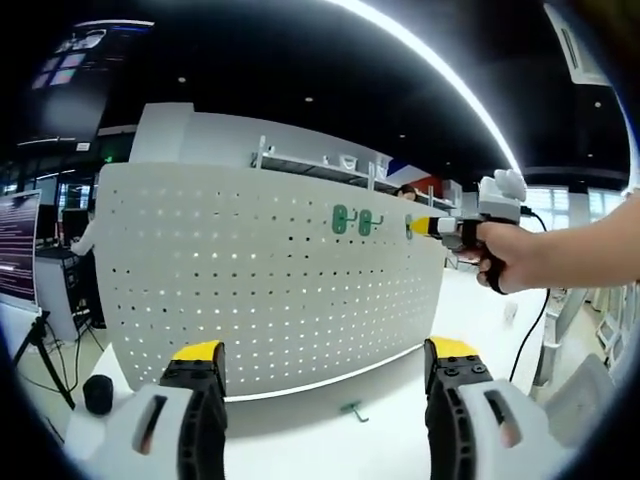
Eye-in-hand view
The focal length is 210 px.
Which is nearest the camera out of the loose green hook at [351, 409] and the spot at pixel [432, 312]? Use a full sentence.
Of the loose green hook at [351, 409] and the spot at pixel [432, 312], the lower depth value goes to the loose green hook at [351, 409].
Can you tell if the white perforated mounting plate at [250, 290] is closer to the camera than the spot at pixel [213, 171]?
nope
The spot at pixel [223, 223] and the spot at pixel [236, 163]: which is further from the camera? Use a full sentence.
Between the spot at pixel [223, 223] and the spot at pixel [236, 163], the more distant from the lens is the spot at pixel [236, 163].
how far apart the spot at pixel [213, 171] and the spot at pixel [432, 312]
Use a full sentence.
The spot at pixel [432, 312] lies at a distance from the spot at pixel [213, 171] of about 58.4 centimeters.
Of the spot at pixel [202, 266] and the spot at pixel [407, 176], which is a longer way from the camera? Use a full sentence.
Of the two, the spot at pixel [202, 266] and the spot at pixel [407, 176], the farther is the spot at pixel [407, 176].
